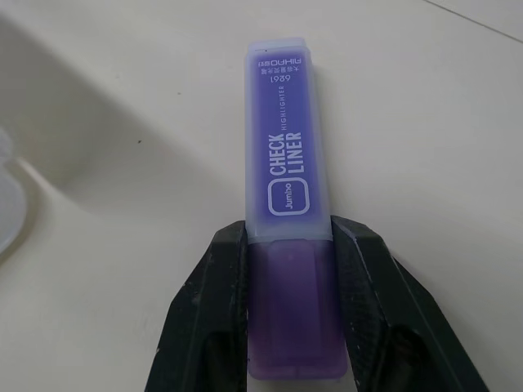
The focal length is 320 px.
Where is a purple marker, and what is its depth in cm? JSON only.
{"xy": [297, 342], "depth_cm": 7.8}
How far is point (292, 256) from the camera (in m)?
0.08
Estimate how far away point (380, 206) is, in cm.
11.0
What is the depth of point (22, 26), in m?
0.17
